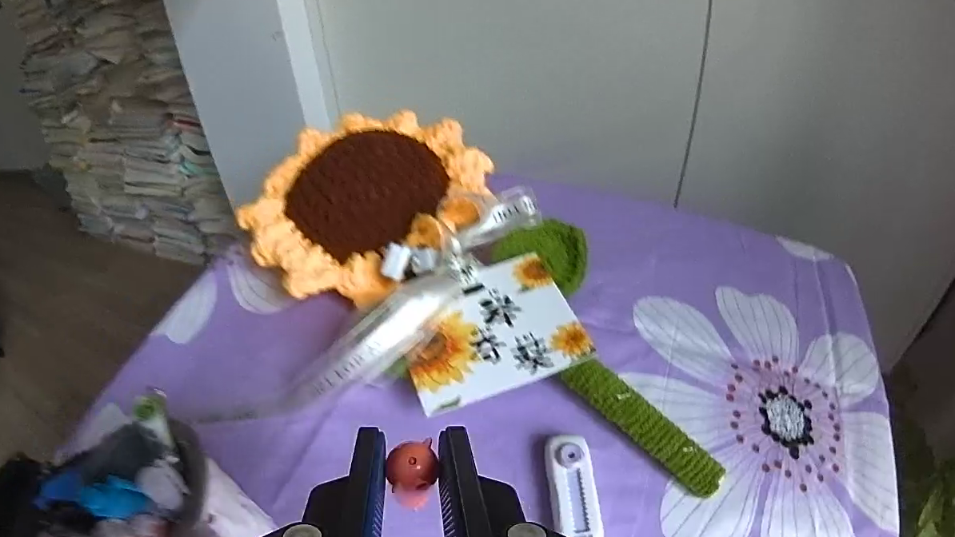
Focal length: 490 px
Of the white sliding-case eraser near 575,501 and the printed card near 513,332, the one nearer the lens is the white sliding-case eraser.
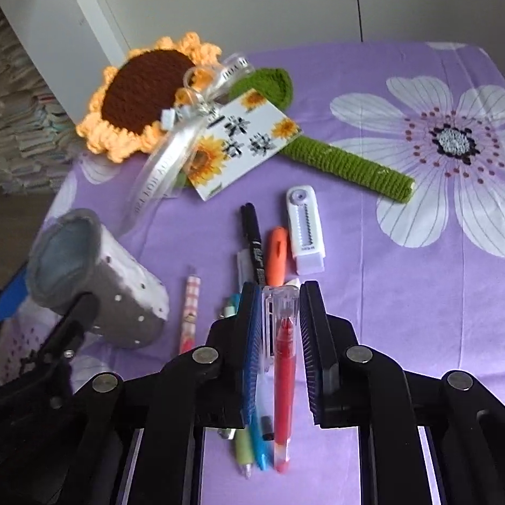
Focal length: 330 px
Of the crochet sunflower near 119,125 and the red pen near 286,309, the one nearer the lens is the red pen.
